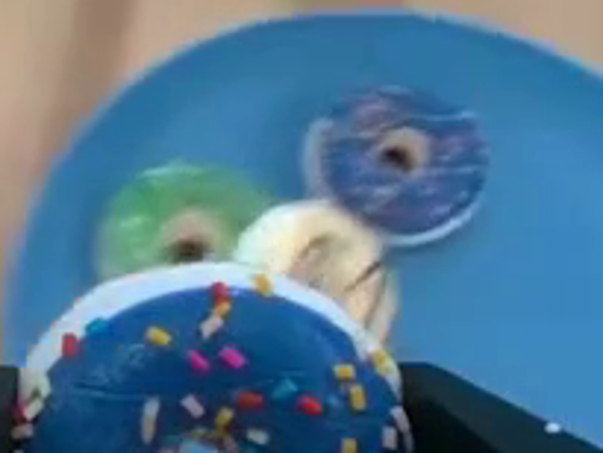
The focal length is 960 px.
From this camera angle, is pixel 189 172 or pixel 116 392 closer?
pixel 116 392

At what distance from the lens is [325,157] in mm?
261

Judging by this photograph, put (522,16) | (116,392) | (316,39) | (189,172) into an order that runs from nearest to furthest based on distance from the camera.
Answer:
(116,392) → (189,172) → (316,39) → (522,16)

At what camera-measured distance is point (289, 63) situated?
27.2 cm

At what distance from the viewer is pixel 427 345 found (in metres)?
0.256

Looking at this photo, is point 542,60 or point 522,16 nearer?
point 542,60

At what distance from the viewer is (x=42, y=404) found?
9.6 cm

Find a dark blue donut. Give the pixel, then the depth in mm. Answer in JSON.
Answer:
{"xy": [151, 416], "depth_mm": 97}

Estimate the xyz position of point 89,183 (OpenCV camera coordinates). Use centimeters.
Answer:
(-5.6, -1.1, 24.5)

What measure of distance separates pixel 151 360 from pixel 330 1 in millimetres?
245

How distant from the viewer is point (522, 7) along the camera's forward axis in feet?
1.101

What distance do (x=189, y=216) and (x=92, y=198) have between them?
0.026 metres

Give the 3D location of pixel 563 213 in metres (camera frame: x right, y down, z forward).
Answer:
(0.070, -0.003, 0.279)

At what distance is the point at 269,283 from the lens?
10.3cm

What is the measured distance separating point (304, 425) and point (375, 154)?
17.1cm

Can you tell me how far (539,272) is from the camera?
0.890 feet

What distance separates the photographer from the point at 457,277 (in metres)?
0.267
